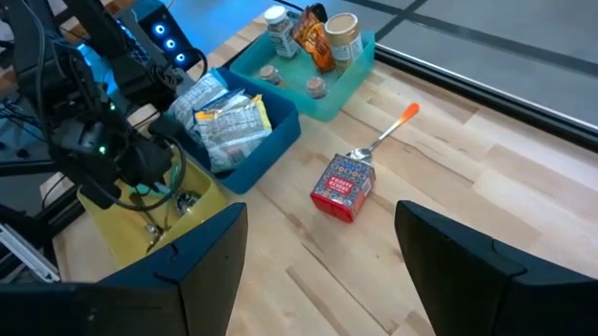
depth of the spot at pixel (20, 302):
36 millimetres
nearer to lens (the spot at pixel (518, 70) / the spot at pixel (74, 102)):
the spot at pixel (74, 102)
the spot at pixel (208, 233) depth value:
81 millimetres
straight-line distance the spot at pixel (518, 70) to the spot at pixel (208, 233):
1870 millimetres
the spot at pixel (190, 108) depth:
603 millimetres
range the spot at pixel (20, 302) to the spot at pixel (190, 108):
609 millimetres
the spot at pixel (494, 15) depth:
1747 millimetres
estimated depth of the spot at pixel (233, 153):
526 millimetres
